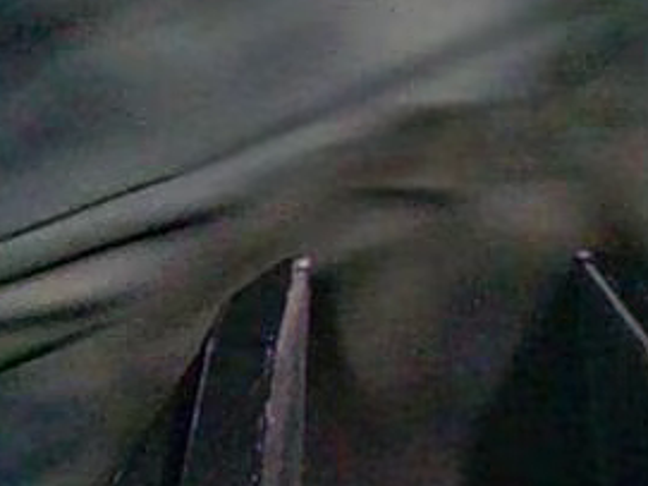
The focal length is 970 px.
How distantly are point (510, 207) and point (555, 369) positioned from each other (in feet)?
0.061

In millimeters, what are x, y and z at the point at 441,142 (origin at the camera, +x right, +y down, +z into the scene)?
(14, -12, 113)

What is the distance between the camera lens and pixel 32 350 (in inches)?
5.13

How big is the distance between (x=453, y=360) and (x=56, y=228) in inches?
2.24

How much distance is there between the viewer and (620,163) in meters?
0.111

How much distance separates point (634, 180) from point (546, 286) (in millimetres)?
17

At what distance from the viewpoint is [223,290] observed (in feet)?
0.392

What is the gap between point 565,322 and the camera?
0.105 metres

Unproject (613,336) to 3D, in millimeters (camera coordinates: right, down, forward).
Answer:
(28, 9, 93)

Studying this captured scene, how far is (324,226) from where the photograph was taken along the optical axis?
114mm

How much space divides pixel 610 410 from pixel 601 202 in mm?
26

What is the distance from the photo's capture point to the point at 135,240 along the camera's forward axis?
0.128m

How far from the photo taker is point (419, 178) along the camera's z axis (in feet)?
0.368

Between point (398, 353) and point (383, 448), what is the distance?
10 millimetres

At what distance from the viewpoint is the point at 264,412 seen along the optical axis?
8.1cm

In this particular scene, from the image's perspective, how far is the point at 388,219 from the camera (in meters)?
0.112

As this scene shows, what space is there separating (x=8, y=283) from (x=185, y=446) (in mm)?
62

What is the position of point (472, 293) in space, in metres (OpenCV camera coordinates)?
(0.016, 0.005, 0.108)
